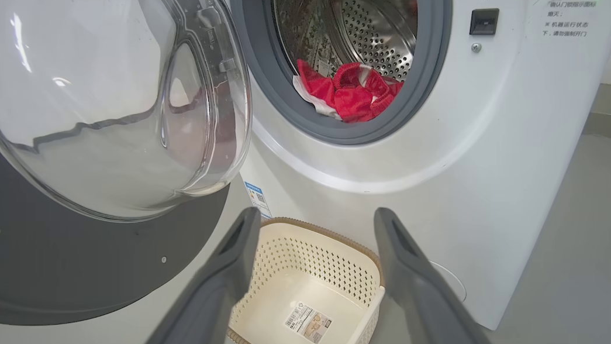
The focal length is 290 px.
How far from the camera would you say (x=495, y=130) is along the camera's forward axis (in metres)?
0.270

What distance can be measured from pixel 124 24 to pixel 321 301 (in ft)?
1.672

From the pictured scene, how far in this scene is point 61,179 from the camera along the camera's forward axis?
200 mm

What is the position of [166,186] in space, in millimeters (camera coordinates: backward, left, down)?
(-264, 128, 14)

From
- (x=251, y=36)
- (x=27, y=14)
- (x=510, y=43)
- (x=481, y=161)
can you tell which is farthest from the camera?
(x=251, y=36)

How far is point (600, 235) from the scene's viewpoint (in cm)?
52.6

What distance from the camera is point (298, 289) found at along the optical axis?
574 mm

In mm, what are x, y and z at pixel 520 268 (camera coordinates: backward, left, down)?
(-336, -256, 116)

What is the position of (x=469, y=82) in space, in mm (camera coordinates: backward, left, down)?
(-278, -161, -88)

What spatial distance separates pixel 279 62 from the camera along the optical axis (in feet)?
1.637

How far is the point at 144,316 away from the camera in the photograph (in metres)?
0.576

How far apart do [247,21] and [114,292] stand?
0.393m

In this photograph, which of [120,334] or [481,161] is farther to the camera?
[120,334]

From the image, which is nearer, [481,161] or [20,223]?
[20,223]

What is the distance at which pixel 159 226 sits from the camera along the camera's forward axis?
304mm

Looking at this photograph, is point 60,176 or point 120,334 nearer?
point 60,176

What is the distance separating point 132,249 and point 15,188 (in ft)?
0.383

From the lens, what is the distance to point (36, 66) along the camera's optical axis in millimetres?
177

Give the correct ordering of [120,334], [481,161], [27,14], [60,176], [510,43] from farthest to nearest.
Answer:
[120,334]
[481,161]
[510,43]
[60,176]
[27,14]

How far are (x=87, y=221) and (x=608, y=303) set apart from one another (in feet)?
2.334

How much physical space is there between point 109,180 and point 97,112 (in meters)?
0.054

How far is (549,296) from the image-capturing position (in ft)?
1.519

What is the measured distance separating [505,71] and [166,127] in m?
0.302
